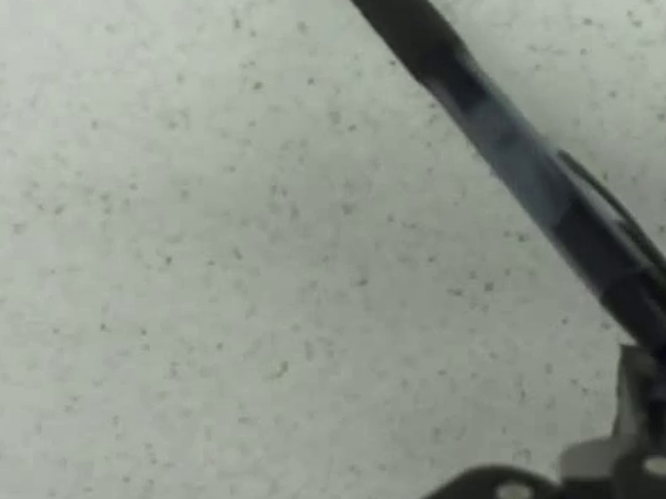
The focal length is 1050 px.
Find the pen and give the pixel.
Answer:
(525, 160)

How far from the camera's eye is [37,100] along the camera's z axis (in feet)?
0.866

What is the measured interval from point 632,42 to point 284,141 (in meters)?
0.084

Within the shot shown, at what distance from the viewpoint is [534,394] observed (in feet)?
0.853

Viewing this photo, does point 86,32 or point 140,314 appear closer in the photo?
point 86,32

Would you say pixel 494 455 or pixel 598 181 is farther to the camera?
pixel 494 455

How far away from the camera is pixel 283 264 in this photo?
264 mm

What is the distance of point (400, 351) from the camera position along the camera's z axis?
0.869 feet

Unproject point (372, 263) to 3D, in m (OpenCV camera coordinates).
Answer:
(0.010, 0.003, 0.258)

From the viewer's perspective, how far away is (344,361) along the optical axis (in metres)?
0.270

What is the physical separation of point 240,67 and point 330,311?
6.3cm

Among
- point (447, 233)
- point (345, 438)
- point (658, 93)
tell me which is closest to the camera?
point (658, 93)

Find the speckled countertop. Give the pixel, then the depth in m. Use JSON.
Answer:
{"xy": [76, 275], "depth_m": 0.278}

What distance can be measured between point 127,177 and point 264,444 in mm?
78

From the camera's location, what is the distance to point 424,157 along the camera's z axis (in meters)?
0.245

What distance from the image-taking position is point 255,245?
0.865ft

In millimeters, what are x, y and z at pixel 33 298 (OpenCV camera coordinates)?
(-76, 13, 284)

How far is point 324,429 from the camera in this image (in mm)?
278

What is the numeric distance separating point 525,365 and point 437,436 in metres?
0.032
